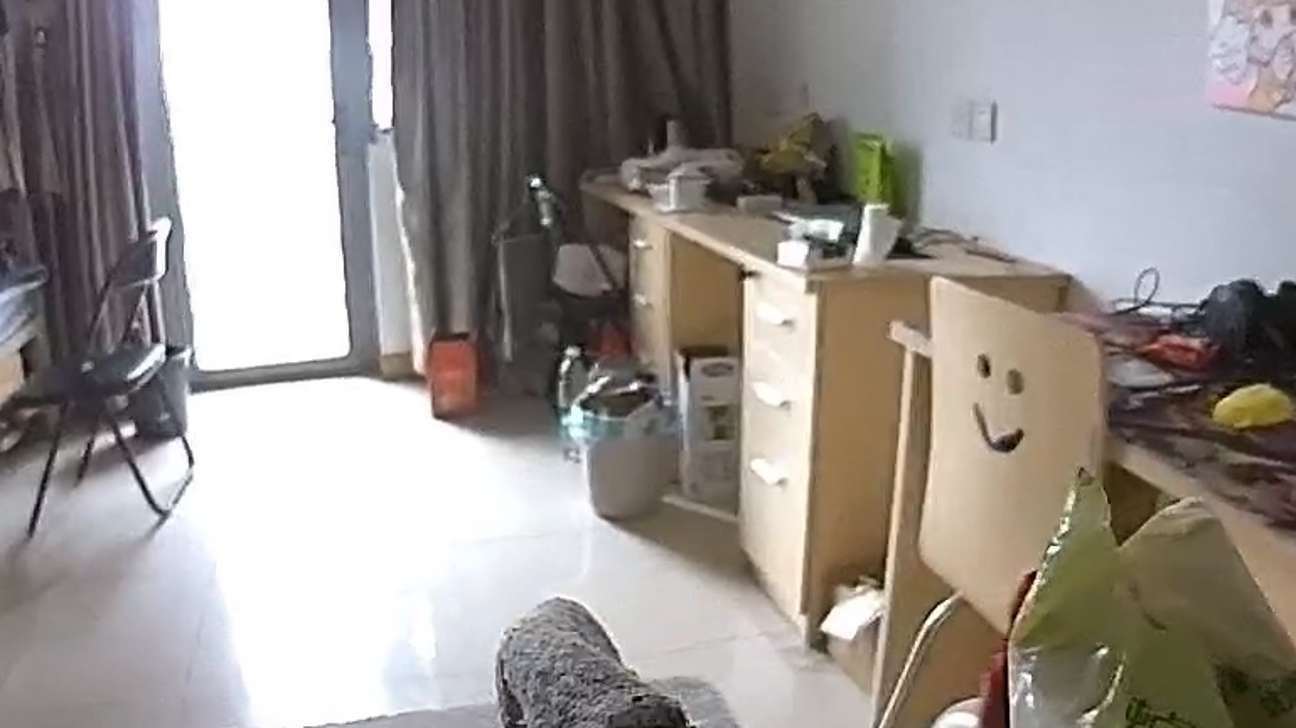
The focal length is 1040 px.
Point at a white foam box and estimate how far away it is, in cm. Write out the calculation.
Position in the image: (713, 393)
Opposite edges: (709, 353), (709, 504)
Apparent size = 504 - 353 = 151 px
Actual size ≈ 36.5 cm
Distance = focal length · actual size / apparent size = 1040 · 36.5 / 151 = 251.4 cm
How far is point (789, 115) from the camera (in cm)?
293.5
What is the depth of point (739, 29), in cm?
322.7
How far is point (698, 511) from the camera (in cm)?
253.7
